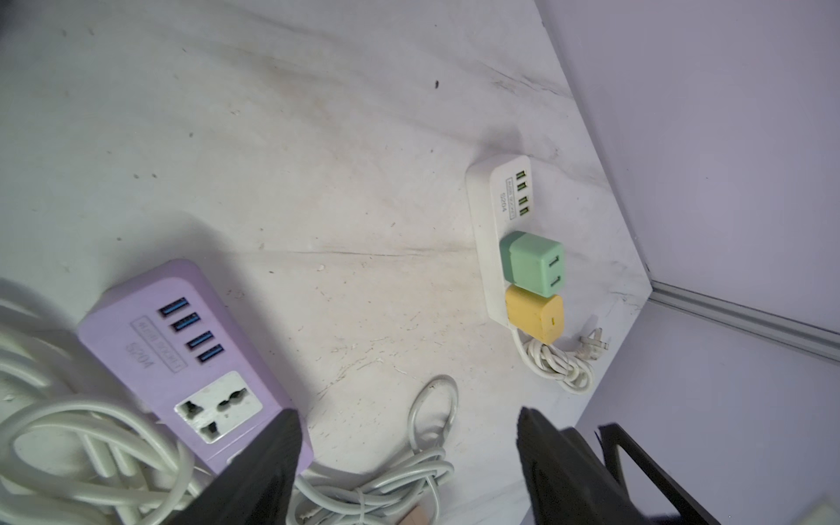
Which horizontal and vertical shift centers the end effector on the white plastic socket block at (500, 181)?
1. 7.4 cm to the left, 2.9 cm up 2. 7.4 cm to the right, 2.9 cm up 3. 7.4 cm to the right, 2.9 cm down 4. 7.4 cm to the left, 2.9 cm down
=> 2
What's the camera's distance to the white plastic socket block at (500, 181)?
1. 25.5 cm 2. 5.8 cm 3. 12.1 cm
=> 1
